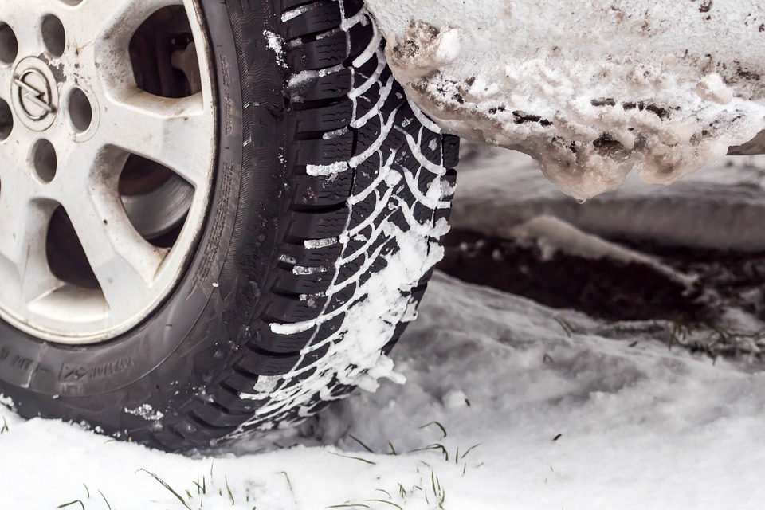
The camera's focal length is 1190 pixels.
Guess how far the brand logo on wheel hub at pixel (35, 93) is from the lens.
a: 97 cm b: 53 cm c: 30 cm
a
How long is the brand logo on wheel hub at pixel (35, 93) at its longest point?
a: 6 cm b: 22 cm c: 14 cm d: 9 cm
a
